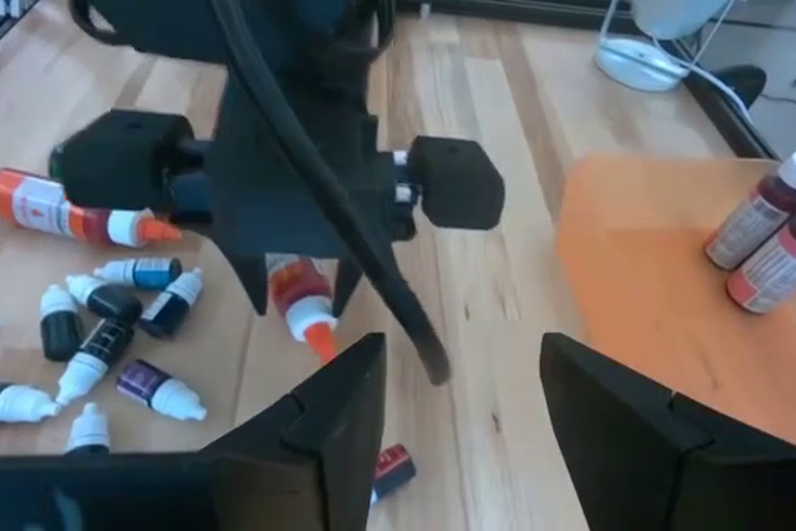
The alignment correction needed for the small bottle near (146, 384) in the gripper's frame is 0.152 meters left and 0.087 meters down.
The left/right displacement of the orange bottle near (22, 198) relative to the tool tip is 0.256 meters left.
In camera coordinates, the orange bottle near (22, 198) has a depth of 0.294 meters.
